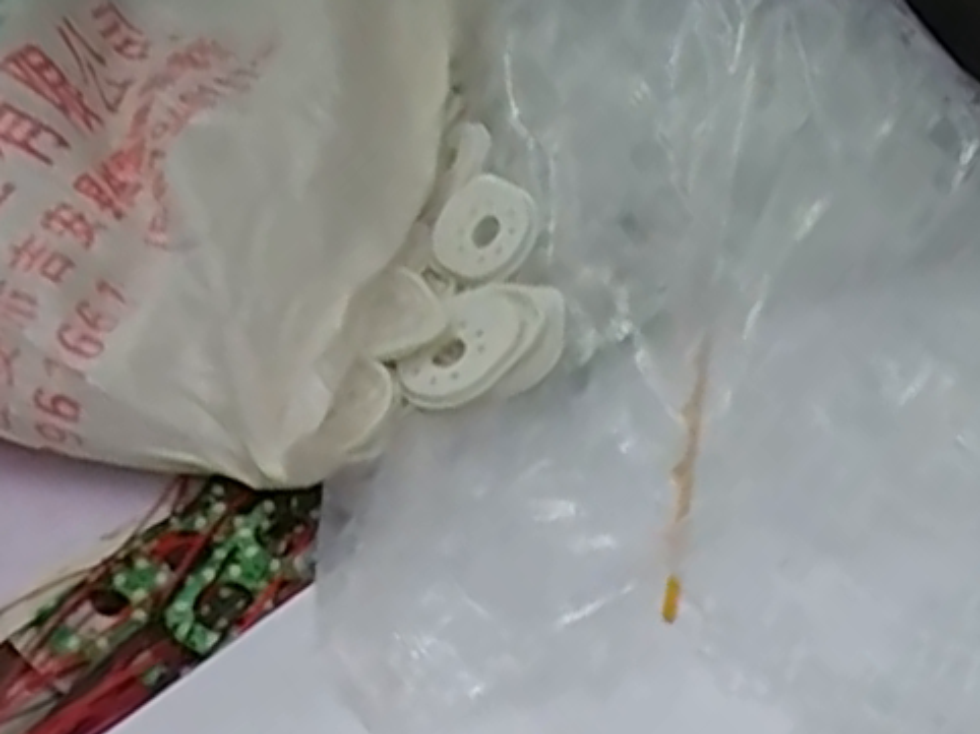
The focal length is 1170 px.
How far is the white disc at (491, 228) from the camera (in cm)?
51.8
